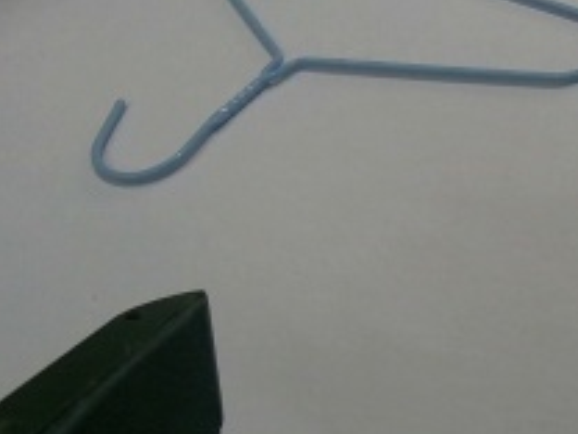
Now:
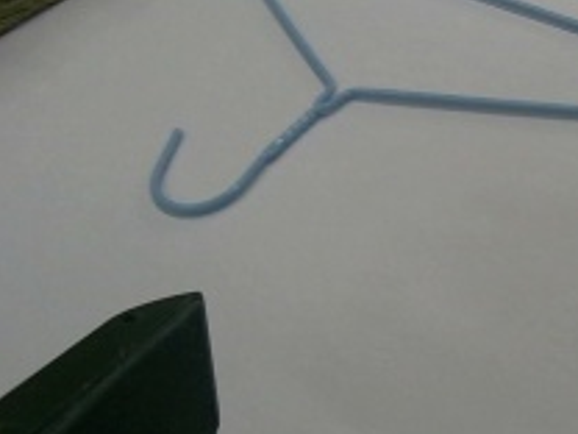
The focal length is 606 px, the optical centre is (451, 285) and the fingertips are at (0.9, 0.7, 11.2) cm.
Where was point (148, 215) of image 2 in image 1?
[89, 184]
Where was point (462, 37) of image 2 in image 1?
[410, 8]
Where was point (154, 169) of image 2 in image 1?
[95, 138]
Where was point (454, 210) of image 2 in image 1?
[402, 173]
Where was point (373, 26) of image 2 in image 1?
out of view
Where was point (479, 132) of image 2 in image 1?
[426, 98]
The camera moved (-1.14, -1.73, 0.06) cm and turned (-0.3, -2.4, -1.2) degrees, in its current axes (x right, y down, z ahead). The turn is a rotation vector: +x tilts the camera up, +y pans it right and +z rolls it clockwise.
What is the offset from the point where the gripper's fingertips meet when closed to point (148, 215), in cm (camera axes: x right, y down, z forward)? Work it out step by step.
In image 1: (89, 184)
Lens distortion: small
Corrected for the turn = (89, 184) rotated by (0.3, 2.4, 1.2) degrees = (124, 176)
Disparity in y = 176 − 215 = -39 px
Pixels from centre = 176 − 285 = -109 px
Depth = (focal length × move down − pixels from centre × move ahead) ÷ disparity = (606 × (-1.73) − (-109) × 0.06) ÷ (-39) = (-1048.38 − (-6.54)) ÷ (-39) = -1041.84 ÷ (-39) = 26.7 cm
Right of the camera = (x − centre x) × depth ÷ focal length = (148 − 451) × 26.7 ÷ 606 = -13.3 cm
Down from the camera = (y − centre y) × depth ÷ focal length = (215 − 285) × 26.7 ÷ 606 = -3.1 cm
From the fingertips = (right, down, depth) − fingertips = (-13.3, -3.1, 26.7) − (0.9, 0.7, 11.2) = (-14.2, -3.8, 15.5) cm
Would closing now pinch that exact spot? no
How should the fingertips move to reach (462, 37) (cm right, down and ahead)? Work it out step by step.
In image 1: (410, 8)
Lens distortion: small
Corrected for the turn = (410, 8) rotated by (0.3, 2.4, 1.2) degrees = (441, 4)
Disparity in y = 4 − 37 = -33 px
Pixels from centre = 4 − 285 = -281 px
Depth = (focal length × move down − pixels from centre × move ahead) ÷ disparity = (606 × (-1.73) − (-281) × 0.06) ÷ (-33) = (-1048.38 − (-16.86)) ÷ (-33) = -1031.52 ÷ (-33) = 31.3 cm
Right of the camera = (x − centre x) × depth ÷ focal length = (462 − 451) × 31.3 ÷ 606 = 0.6 cm
Down from the camera = (y − centre y) × depth ÷ focal length = (37 − 285) × 31.3 ÷ 606 = -12.8 cm
From the fingertips = (right, down, depth) − fingertips = (0.6, -12.8, 31.3) − (0.9, 0.7, 11.2) = (-0.3, -13.5, 20.1) cm
Would closing now pinch that exact spot? no
